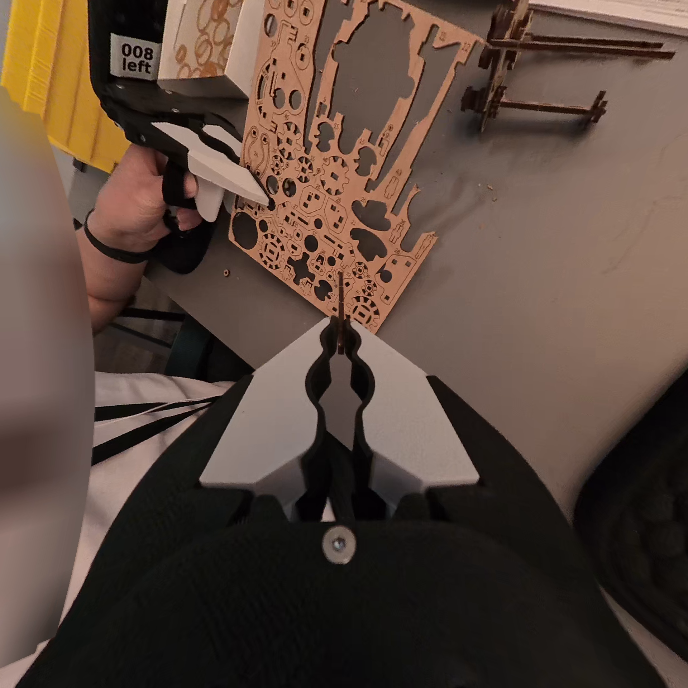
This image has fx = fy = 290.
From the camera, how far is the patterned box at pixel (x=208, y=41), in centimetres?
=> The patterned box at pixel (x=208, y=41) sits about 35.0 centimetres away.
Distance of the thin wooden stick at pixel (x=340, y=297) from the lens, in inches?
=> It's 8.9 inches away.
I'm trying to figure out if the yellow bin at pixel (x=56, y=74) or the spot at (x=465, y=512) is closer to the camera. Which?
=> The spot at (x=465, y=512) is nearer.
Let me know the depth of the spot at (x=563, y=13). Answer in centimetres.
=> It's 18.1 centimetres away.
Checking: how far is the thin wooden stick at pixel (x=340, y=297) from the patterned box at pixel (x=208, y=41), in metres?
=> Roughly 0.389 metres.
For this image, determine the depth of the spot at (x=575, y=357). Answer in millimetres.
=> It's 174 millimetres away.
